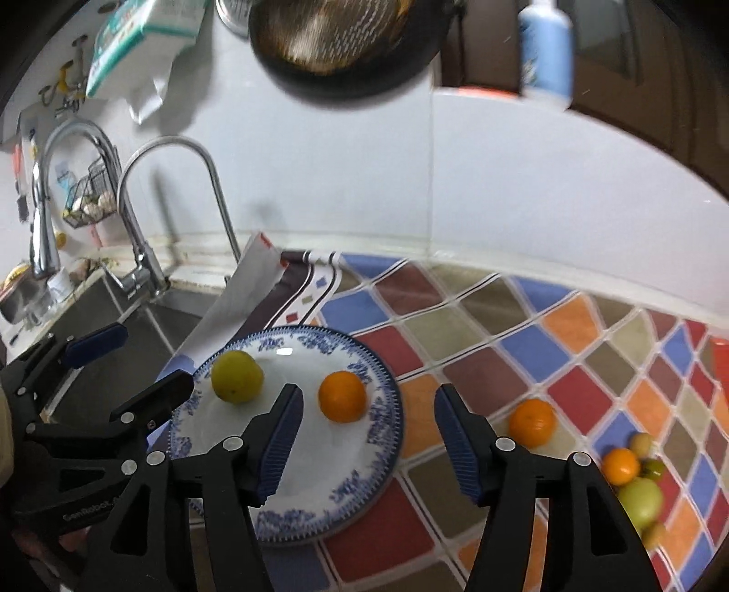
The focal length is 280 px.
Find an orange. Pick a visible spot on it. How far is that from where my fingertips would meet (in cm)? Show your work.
Where the fingertips would meet: at (371, 390), depth ≈ 12.9 cm
Orange: at (343, 396), depth ≈ 20.9 cm
Ahead = object depth - fingertip depth = 20.9 - 12.9 = 8.0 cm
Right of the fingertips ≈ -2.1 cm
Down from the fingertips ≈ 2.7 cm
Distance = √(ahead² + right² + down²) = √(8.0² + (-2.1)² + 2.7²) = 8.7 cm
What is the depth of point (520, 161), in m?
0.235
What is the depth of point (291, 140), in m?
0.293
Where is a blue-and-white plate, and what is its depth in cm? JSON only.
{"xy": [387, 437], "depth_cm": 19.9}
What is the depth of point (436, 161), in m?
0.268
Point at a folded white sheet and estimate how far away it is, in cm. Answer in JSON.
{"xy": [237, 314], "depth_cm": 32.3}
